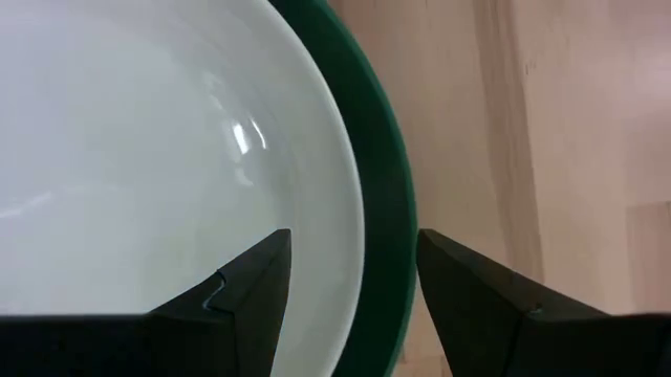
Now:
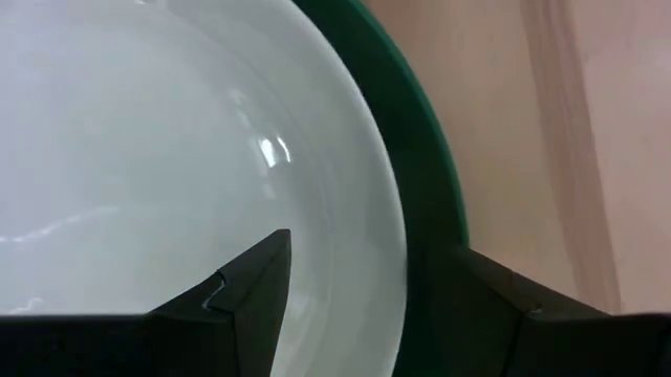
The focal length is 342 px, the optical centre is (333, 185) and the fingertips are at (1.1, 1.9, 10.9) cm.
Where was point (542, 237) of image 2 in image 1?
[483, 224]
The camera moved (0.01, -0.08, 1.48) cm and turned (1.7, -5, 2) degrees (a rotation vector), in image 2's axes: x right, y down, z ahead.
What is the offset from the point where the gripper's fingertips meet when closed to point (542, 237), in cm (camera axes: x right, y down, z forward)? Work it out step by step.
In image 1: (483, 224)
Lens distortion: small
Without the rotation = (483, 224) rotated by (-1.7, 5, -2) degrees = (522, 230)
Shift in x = 522 - 542 = -20 px
Pixels from centre = 522 - 333 = 189 px
Depth = (focal length · move right - pixels from centre · move ahead) / shift = (342 · 0.01 - 189 · 1.48) / (-20) = (3.42 - 279.72) / (-20) = -276.3 / (-20) = 13.8 cm
Right of the camera ≈ 8.6 cm
Down from the camera ≈ 2.1 cm
Offset = (right, down, depth) - fingertips = (8.6, 2.1, 13.8) - (1.1, 1.9, 10.9) = (7.5, 0.2, 2.9) cm
Would closing now pinch that exact spot? no
